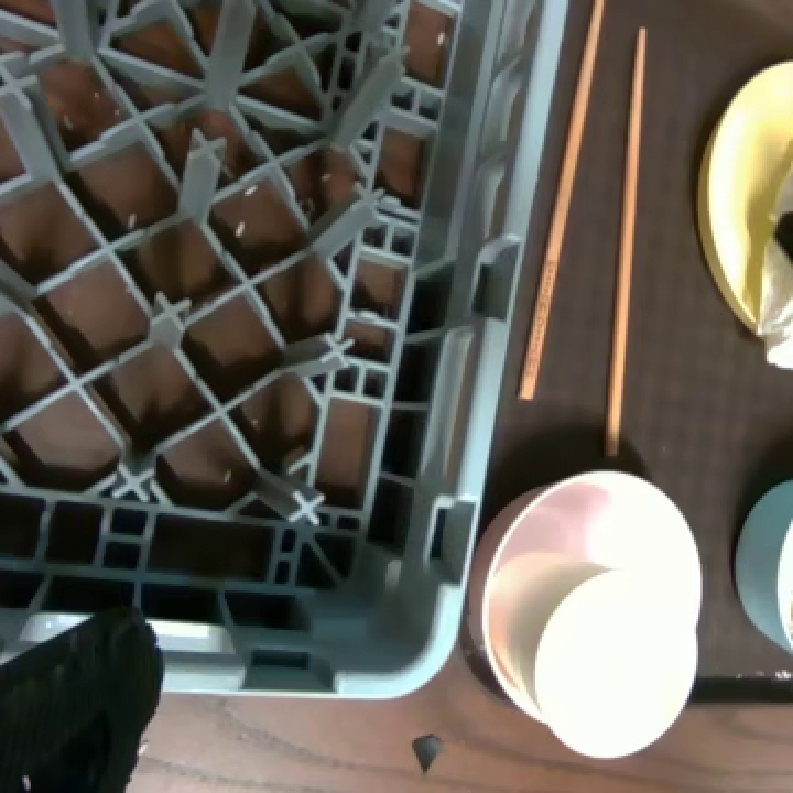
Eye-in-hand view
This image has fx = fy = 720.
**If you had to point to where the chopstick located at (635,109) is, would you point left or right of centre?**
right

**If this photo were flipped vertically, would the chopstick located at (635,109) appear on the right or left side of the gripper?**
right

